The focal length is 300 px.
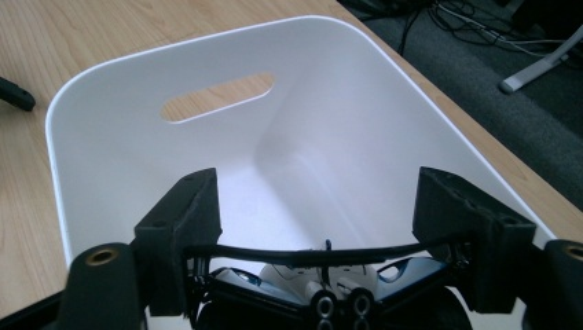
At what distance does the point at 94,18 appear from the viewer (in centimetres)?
37.2

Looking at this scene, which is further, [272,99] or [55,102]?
[272,99]

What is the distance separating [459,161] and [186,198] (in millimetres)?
147

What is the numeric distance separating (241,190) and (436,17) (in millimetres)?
1835

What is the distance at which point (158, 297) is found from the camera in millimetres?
66

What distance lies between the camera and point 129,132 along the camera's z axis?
7.56 inches

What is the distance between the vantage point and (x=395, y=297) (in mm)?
67

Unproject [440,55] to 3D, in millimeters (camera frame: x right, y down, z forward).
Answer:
(760, -554, 1510)

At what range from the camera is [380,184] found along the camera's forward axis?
23.6 cm

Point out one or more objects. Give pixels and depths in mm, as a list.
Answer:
- bin (330, 103): 240 mm

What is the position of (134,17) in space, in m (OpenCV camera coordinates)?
(-0.202, -0.190, 0.382)

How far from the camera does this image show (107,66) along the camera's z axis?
15.0 cm

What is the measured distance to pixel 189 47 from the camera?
0.166 m

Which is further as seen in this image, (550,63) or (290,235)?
(550,63)

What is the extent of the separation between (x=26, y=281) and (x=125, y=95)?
179mm

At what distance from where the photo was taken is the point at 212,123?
0.752ft

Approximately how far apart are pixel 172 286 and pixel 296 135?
0.233 metres

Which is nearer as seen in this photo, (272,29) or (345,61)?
(272,29)
